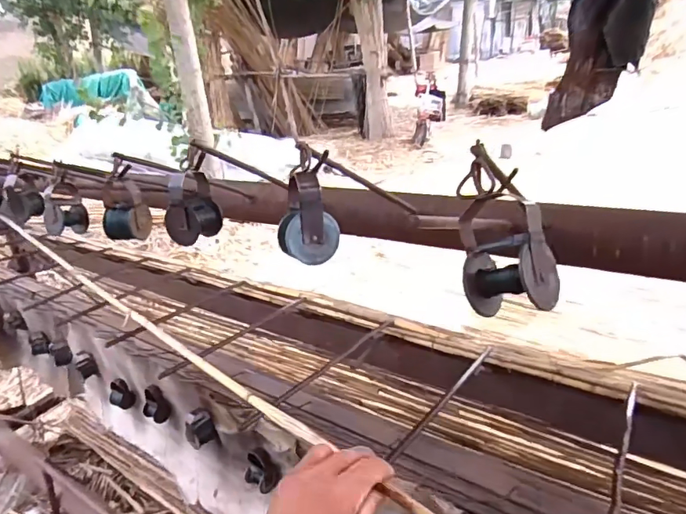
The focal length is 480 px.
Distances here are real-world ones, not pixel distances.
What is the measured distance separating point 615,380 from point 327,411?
0.393m

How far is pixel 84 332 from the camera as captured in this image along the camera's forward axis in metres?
1.233

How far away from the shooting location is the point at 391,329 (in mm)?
743

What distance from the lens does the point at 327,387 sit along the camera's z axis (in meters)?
1.022

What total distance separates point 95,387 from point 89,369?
63mm

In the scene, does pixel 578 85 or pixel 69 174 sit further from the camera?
pixel 578 85

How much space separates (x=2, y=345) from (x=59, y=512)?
0.610m

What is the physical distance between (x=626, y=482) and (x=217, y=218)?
736mm

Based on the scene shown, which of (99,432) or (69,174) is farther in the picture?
(99,432)

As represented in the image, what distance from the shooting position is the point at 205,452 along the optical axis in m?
1.034

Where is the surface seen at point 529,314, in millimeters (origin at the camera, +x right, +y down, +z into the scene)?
(928, 291, 2515)

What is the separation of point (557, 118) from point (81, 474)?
2601 mm

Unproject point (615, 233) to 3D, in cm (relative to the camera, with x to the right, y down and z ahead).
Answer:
(28.7, -2.5, 54.1)

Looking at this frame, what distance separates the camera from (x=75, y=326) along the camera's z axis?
125.8cm

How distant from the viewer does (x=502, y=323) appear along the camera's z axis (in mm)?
2606

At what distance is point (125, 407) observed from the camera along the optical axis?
1.162 m

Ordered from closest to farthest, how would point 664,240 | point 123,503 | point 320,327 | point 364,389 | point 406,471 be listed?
point 664,240 → point 406,471 → point 320,327 → point 364,389 → point 123,503

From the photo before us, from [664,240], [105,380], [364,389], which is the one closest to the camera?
[664,240]

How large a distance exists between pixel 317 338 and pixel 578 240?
1.460ft

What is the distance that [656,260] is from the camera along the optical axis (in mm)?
502

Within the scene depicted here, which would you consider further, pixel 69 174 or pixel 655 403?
pixel 69 174

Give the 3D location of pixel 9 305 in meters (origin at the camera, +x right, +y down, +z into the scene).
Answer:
(-1.097, 0.162, 1.490)

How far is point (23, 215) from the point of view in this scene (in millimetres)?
782
